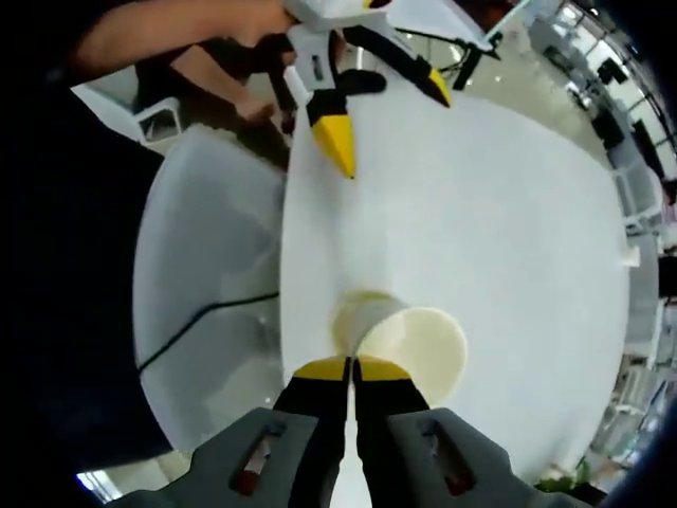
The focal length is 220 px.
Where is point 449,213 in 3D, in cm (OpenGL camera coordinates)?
(14.8, 6.7, -30.7)

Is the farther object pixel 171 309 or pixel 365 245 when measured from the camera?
pixel 365 245

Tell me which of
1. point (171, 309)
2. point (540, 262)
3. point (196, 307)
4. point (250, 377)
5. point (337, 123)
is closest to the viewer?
point (337, 123)

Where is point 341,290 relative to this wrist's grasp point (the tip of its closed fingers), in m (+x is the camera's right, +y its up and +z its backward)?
(-0.022, 0.013, -0.161)

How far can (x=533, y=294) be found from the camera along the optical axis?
29.5cm

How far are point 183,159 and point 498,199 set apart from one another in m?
0.45

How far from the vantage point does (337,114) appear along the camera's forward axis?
131 mm

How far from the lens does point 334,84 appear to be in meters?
0.13

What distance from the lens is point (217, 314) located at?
0.23 meters

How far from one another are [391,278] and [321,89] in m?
0.23

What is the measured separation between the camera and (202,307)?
20.9 cm

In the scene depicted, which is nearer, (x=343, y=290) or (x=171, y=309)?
(x=171, y=309)

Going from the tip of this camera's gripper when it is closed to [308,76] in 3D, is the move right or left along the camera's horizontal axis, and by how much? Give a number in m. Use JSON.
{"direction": "left", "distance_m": 0.040}

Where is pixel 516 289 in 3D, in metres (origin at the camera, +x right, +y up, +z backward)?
(0.278, -0.052, -0.295)

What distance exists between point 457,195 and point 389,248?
0.467 ft

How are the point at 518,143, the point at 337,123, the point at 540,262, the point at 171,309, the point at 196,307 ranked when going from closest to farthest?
the point at 337,123, the point at 171,309, the point at 196,307, the point at 540,262, the point at 518,143

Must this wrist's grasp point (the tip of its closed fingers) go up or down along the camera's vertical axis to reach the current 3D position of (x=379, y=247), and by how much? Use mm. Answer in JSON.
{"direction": "up", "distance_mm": 70}

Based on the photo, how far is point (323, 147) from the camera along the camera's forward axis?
14.9 centimetres

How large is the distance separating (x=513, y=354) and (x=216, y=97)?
97.9 cm

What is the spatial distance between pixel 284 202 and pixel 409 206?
0.19 metres

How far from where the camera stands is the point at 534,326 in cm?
28.8

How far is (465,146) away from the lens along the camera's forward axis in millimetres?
325

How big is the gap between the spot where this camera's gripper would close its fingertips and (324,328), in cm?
16.4

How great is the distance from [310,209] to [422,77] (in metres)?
0.22

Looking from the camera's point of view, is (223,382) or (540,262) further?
(540,262)

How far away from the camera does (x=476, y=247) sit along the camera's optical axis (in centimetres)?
30.1

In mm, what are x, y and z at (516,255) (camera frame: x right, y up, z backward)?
(282, 4, -302)
